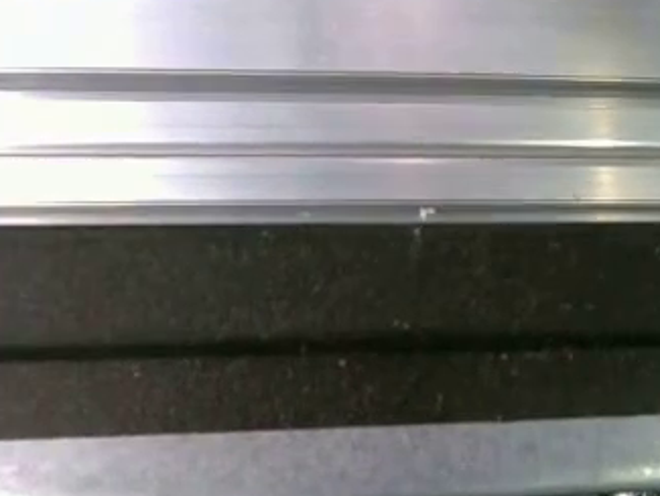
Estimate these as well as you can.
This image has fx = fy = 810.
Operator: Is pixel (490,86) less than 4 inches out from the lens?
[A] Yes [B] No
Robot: B
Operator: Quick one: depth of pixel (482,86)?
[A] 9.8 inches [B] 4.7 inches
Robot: A
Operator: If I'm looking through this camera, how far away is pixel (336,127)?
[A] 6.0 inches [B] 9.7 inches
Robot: B
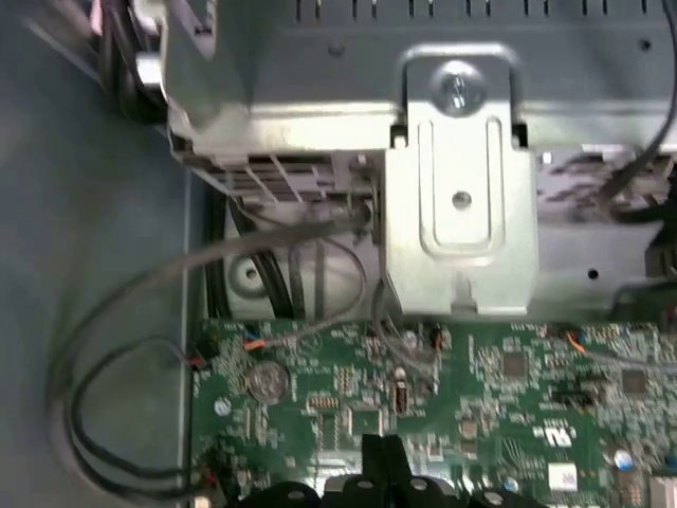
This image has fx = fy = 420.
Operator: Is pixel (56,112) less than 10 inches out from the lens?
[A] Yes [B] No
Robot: A
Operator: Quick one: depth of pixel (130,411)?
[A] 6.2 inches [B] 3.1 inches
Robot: A
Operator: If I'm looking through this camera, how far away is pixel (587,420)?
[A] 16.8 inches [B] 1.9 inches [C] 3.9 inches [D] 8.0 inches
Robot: D
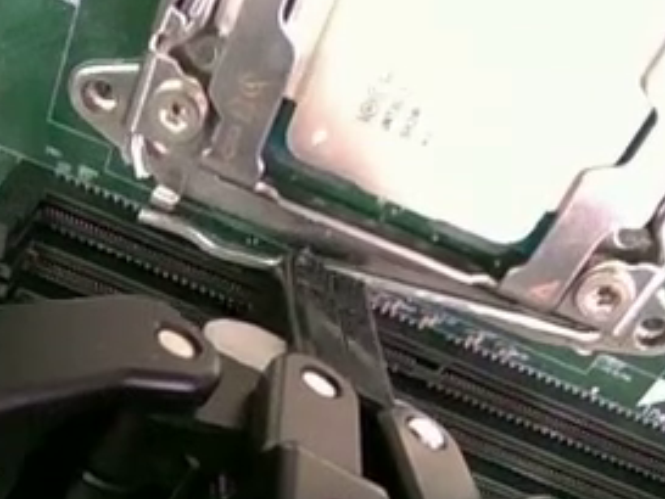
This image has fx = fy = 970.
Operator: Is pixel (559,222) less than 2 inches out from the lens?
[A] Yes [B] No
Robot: B
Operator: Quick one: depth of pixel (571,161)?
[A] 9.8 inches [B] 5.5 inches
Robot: B
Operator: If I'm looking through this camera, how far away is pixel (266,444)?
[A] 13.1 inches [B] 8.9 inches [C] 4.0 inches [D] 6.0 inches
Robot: C
